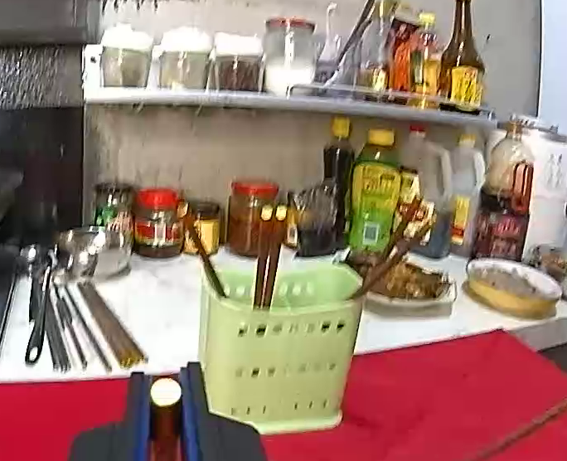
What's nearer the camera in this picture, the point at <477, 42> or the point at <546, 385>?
The nearer one is the point at <546, 385>.
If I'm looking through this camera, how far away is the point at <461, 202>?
Approximately 103.4 cm.
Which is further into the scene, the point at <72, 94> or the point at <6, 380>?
The point at <72, 94> lies farther out.
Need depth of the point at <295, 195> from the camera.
I'd say 94.0 cm.
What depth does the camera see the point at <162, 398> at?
10.3 cm.
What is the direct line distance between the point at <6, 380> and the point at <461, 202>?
I get 90.4 cm.
